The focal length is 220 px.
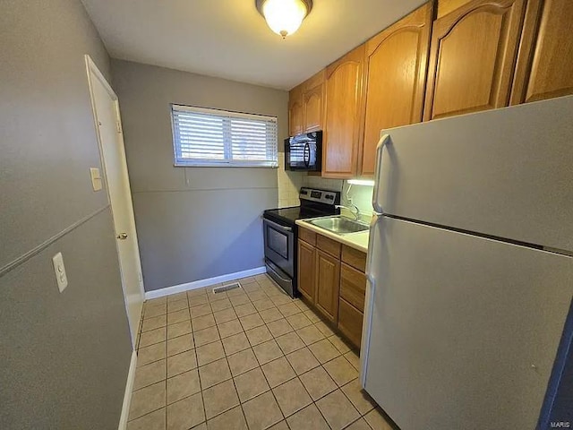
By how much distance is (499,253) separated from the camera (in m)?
0.77

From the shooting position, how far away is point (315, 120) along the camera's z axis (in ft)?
8.02

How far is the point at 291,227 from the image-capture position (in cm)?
242

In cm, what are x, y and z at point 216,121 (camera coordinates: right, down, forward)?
(-82, -109, 258)

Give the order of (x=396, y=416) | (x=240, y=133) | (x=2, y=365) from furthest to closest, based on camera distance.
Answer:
(x=240, y=133), (x=396, y=416), (x=2, y=365)

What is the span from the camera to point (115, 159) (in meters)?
1.91

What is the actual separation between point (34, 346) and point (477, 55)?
2130 millimetres

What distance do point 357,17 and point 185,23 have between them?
1.20 metres

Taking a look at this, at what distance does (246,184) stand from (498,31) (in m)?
2.41

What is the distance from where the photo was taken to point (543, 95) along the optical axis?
3.16ft

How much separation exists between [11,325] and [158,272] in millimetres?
2213

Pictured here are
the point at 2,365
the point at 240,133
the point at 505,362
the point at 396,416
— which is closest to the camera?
the point at 2,365

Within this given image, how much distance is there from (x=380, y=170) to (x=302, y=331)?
1.61 metres

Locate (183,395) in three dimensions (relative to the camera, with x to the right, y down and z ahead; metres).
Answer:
(-0.68, 1.19, 1.47)

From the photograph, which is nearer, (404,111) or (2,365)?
(2,365)

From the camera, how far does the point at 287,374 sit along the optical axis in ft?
5.29

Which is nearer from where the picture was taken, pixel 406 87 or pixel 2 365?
pixel 2 365

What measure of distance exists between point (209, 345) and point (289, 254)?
114cm

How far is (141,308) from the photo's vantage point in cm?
231

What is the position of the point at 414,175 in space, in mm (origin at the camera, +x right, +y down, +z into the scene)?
(594, -184, 1027)

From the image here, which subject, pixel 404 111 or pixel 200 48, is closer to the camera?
pixel 404 111

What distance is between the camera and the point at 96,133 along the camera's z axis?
1.38 meters

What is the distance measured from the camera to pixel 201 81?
95.6 inches
